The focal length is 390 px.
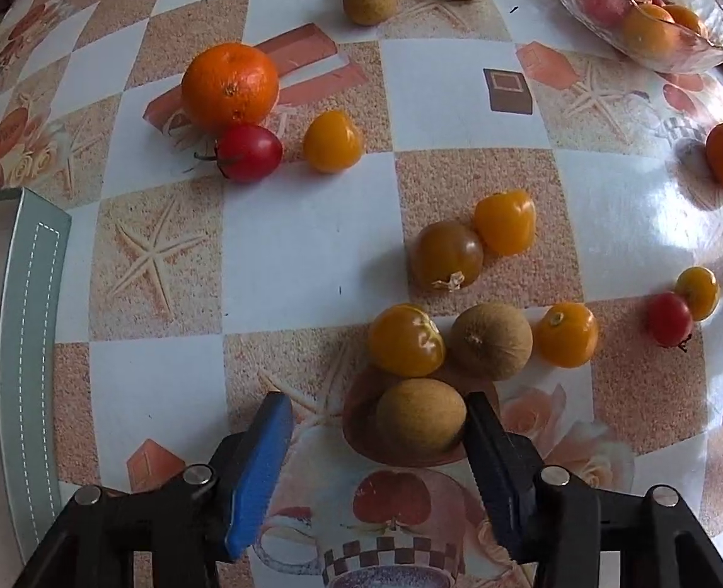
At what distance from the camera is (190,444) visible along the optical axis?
12.4 centimetres

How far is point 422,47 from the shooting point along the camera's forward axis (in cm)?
14.9

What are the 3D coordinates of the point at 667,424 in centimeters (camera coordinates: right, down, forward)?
(12.4, 5.3, 11.6)

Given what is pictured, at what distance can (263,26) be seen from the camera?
0.156 metres

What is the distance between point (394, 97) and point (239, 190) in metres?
0.072

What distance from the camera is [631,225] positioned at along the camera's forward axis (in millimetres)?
131

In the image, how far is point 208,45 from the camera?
0.156 metres

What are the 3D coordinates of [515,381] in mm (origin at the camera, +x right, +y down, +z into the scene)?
(52, 30, 123)

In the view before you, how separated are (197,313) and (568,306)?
128 millimetres

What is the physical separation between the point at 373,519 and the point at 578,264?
118 mm

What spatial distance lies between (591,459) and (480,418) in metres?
0.062

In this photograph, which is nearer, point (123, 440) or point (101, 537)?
point (101, 537)

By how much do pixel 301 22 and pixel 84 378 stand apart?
0.622 feet

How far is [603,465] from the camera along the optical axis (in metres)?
0.115

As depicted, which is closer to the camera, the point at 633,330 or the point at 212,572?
the point at 212,572

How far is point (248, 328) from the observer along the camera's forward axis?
0.131 m

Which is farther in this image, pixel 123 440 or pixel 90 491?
pixel 123 440

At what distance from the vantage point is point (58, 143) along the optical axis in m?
0.153

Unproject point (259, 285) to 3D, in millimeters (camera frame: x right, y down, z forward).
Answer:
(-36, -3, 133)

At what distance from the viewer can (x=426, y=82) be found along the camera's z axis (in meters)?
0.145

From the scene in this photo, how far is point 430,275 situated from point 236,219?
75 mm
